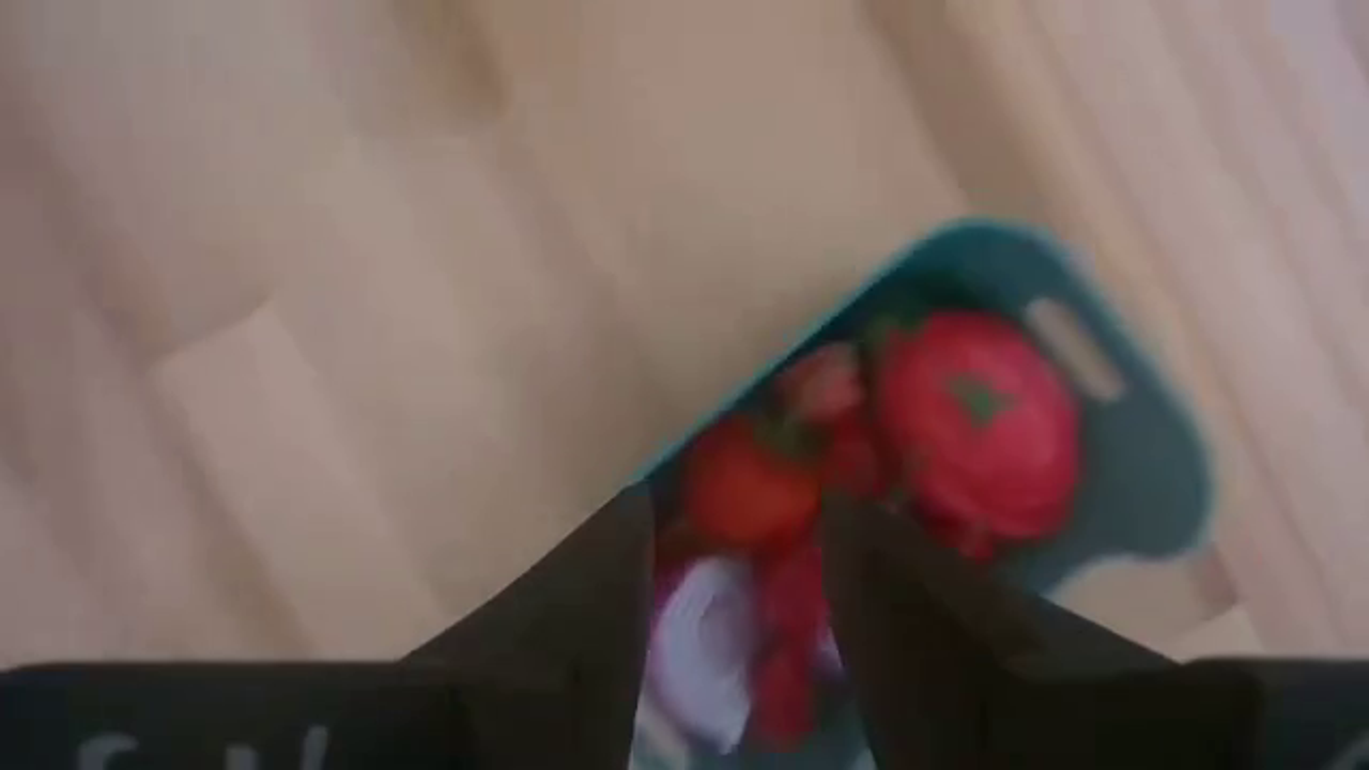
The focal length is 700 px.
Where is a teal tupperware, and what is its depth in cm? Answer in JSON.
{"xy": [991, 266], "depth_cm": 17.4}
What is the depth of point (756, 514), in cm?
17.3
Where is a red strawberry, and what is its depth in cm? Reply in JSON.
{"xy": [754, 490], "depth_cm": 17.3}
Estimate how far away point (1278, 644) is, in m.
0.23
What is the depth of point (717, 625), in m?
0.17
